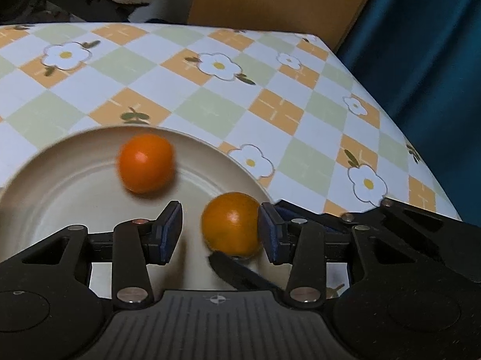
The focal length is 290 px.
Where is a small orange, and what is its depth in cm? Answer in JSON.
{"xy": [147, 158], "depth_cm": 18.6}
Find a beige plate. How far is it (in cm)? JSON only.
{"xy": [71, 184], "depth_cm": 18.4}
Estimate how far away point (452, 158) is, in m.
0.386
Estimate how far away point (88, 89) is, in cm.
26.0
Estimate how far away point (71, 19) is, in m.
1.078
